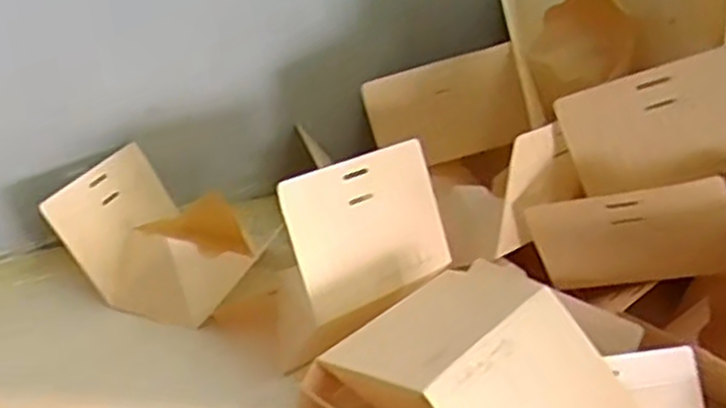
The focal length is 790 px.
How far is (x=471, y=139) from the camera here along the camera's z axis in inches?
25.96

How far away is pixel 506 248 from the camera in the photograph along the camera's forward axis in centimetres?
56.9

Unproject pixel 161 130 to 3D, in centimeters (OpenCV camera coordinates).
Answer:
(-20.2, -7.4, 79.3)

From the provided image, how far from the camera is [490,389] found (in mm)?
407

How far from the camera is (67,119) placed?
0.859 metres

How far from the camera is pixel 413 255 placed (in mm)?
552

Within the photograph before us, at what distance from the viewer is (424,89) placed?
2.152 feet

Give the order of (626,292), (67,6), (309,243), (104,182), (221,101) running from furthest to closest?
(67,6) → (221,101) → (104,182) → (626,292) → (309,243)

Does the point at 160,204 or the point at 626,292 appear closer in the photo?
the point at 626,292

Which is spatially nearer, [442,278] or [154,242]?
[442,278]

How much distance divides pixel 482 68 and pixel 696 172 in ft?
0.636

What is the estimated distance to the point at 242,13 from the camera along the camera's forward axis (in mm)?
819

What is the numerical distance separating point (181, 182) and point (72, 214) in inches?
7.38

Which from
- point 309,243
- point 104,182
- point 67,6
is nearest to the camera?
point 309,243

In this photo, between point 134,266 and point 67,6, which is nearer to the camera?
point 134,266

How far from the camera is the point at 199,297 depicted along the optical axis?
59.0 centimetres

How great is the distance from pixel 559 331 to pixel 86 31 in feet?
2.177

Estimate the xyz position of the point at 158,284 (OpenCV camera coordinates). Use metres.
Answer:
(-0.152, 0.060, 0.588)

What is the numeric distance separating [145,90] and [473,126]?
372 millimetres

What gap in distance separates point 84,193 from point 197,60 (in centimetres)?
25.4

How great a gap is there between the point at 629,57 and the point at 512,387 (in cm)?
37.7

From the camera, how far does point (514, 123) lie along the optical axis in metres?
0.642

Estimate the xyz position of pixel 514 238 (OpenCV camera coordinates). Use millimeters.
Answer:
(109, 25, 570)
